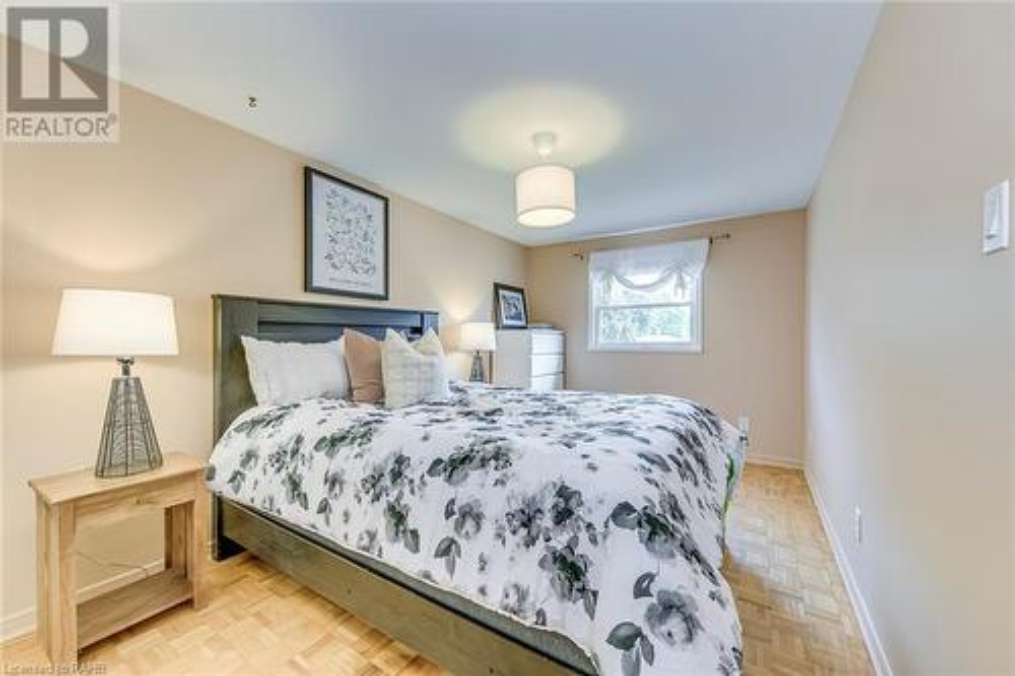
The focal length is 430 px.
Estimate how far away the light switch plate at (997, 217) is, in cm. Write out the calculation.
Endpoints: (997, 184), (995, 252)
Real size ~ 12.7 cm
Size in pixels = sqrt((997 - 995)**2 + (252 - 184)**2) = 68 px
Distance from the camera = focal length * real size / size in pixels = 430 * 12.7 / 68 = 80.3 cm
